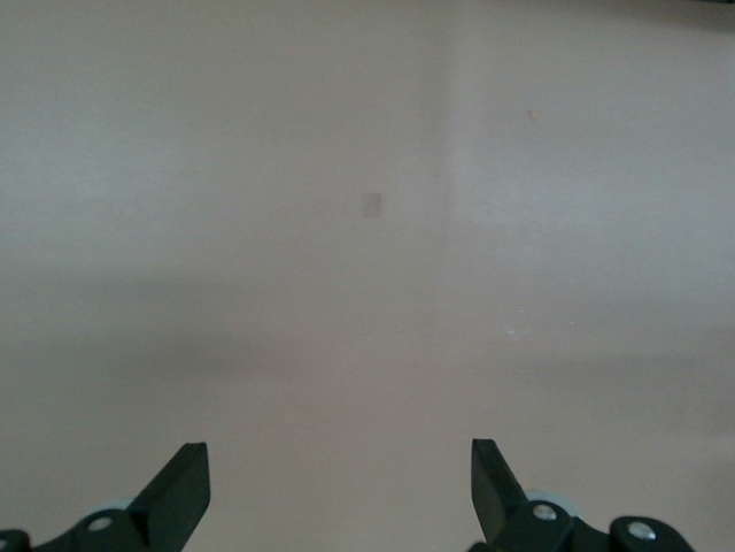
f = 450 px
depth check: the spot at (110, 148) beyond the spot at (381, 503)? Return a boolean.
false
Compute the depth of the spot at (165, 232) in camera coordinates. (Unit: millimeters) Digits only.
549
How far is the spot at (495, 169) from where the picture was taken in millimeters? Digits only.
555
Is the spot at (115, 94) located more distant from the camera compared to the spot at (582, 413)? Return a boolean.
false
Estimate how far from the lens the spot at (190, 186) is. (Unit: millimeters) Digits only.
542
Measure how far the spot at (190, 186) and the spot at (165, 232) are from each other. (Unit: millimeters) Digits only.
65
